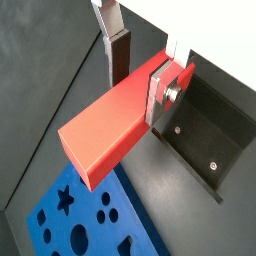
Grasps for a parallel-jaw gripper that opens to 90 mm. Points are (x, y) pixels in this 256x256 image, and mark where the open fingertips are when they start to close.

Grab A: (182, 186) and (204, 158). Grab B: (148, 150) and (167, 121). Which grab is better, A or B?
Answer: A

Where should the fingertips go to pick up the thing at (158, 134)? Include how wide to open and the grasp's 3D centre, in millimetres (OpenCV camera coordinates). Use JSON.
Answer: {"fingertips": [[178, 171], [189, 154]], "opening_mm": 29, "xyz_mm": [101, 43, 266]}

